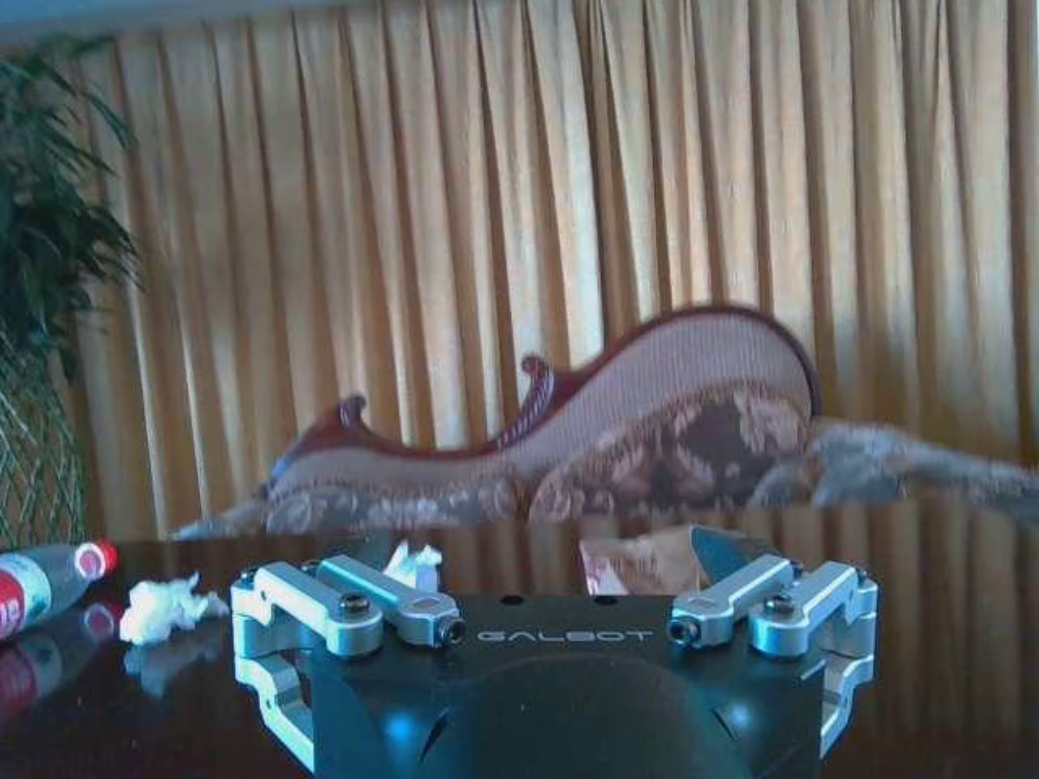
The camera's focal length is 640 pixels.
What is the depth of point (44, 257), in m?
1.827
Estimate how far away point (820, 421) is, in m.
1.687
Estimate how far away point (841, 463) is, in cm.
119.7
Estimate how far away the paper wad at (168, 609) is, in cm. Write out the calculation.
Real size ≈ 4.1 cm
Edge pixels: (157, 583), (178, 631)
Size in the image = √((178 - 157)² + (631 - 583)²) = 52 px
Distance from the camera = focal length · real size / size in the image = 640 · 4.1 / 52 = 50.5 cm
